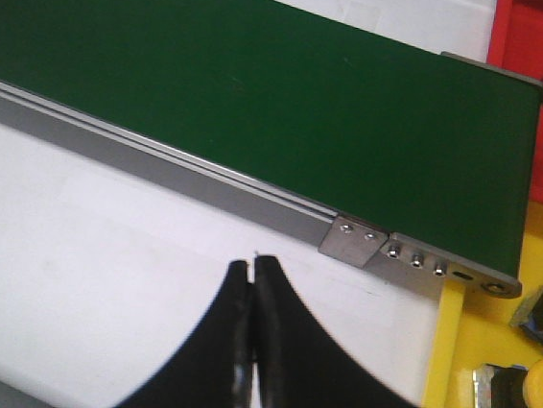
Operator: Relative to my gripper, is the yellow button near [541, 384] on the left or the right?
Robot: Right.
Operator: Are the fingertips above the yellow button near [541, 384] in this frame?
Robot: Yes.
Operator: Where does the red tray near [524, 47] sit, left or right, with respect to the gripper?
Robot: Right.
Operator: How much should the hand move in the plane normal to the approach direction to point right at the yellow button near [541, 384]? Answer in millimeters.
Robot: Right by 146 mm, then down by 119 mm.
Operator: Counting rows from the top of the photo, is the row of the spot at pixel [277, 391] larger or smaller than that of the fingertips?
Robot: Larger.
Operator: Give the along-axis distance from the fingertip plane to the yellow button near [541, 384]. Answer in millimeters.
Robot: About 92 mm.
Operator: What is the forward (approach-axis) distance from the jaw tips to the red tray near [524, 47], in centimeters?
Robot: About 36.9 cm.
